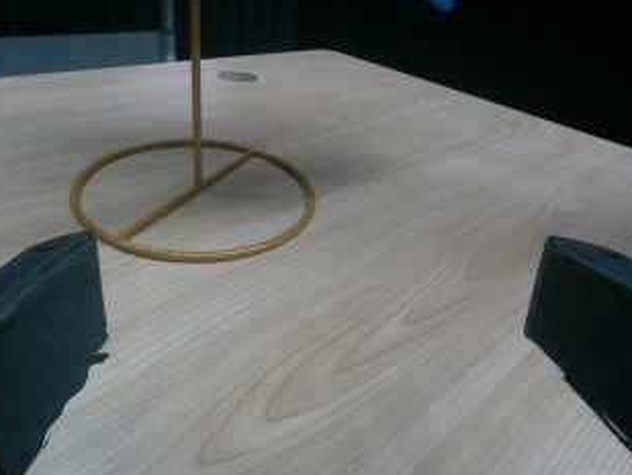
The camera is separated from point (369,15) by 155.5 centimetres.
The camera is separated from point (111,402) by 15.7 centimetres.
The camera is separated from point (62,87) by 43.5 centimetres.
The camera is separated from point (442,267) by 26.3 centimetres.
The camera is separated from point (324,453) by 15.6 centimetres.
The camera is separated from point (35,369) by 6.4 centimetres.
